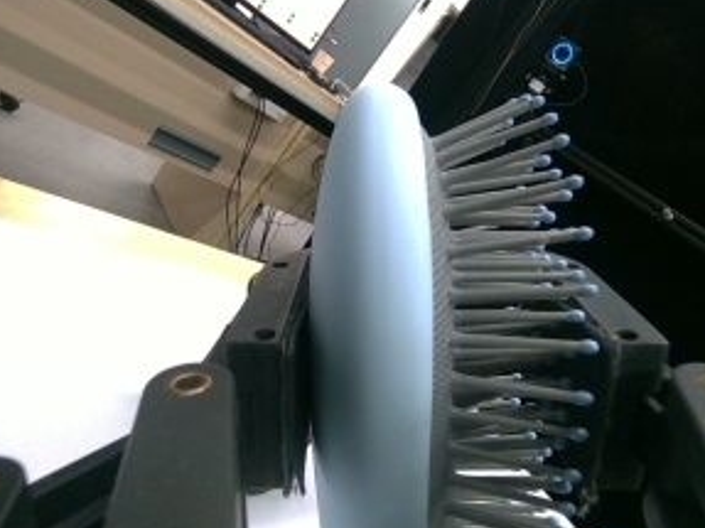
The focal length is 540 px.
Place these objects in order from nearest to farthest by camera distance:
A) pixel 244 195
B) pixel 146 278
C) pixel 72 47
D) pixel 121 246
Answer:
pixel 146 278
pixel 121 246
pixel 72 47
pixel 244 195

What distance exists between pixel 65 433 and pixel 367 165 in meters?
0.249

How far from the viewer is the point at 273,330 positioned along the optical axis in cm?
8.0

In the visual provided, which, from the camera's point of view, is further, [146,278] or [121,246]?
[121,246]

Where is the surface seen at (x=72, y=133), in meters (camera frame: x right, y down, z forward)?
(-1.078, -0.502, 2.069)

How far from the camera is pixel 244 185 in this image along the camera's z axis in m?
1.700

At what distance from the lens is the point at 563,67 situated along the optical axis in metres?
1.434

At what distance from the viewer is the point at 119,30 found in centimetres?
125.7

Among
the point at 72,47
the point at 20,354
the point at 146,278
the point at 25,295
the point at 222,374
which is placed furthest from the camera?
the point at 72,47

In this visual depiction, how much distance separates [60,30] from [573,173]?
1.265 meters

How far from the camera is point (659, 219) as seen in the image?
1.151 metres

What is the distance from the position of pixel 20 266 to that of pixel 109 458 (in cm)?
32.2

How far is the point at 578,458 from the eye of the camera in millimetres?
80

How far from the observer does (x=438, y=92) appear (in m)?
1.473

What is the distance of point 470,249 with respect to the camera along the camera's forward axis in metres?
0.091

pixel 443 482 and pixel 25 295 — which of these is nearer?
pixel 443 482

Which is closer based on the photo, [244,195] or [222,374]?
[222,374]

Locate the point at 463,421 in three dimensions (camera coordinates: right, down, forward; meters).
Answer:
(0.017, 0.024, 0.080)

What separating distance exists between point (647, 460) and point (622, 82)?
1.505 m

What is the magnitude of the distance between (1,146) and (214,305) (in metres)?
1.632

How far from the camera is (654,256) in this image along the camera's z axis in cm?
116.4

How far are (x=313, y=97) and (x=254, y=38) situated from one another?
0.244m

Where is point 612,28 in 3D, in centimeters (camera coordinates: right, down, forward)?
(68.5, -62.0, 137.5)
